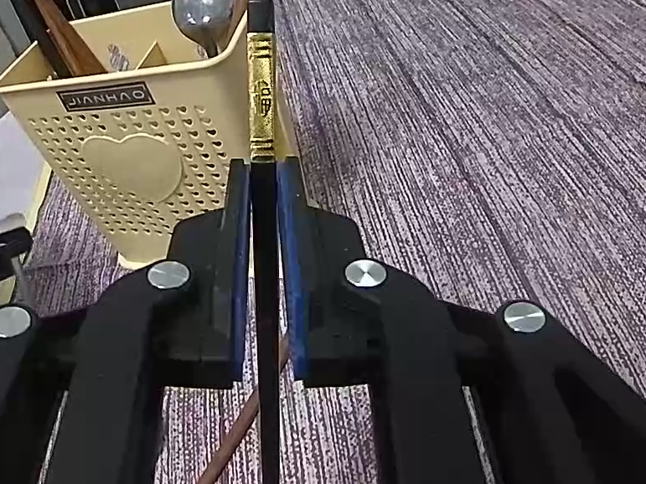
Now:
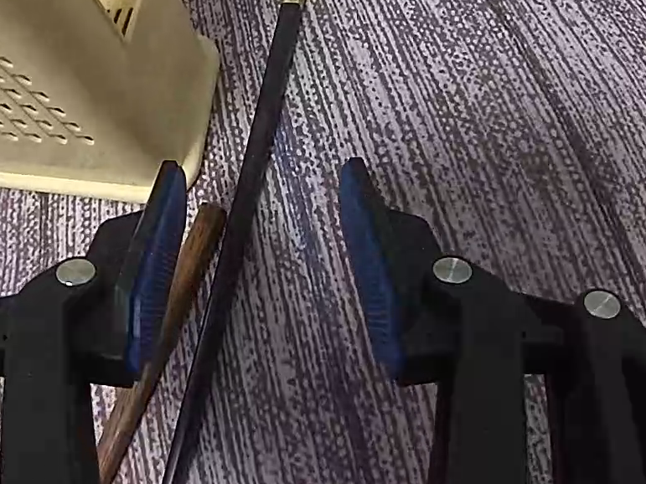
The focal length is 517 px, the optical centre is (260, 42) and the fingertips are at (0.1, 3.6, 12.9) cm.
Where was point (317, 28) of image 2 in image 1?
[372, 194]
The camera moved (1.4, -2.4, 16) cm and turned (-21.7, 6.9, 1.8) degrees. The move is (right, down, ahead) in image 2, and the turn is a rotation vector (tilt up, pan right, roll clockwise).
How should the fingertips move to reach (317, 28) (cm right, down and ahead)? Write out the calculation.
Match in image 1: (372, 194)
Lens distortion: too large to triangulate
Depth by eye ~ 17.6 cm
Right of the camera = (x - centre x) * depth / focal length = (317 - 260) * 17.6 / 517 = 1.9 cm
Down from the camera = (y - centre y) * depth / focal length = (28 - 42) * 17.6 / 517 = -0.5 cm
Offset = (right, down, depth) - fingertips = (1.9, -0.5, 17.6) - (0.1, 3.6, 12.9) = (1.8, -4.1, 4.7) cm
Is that point where the fingertips would close? no
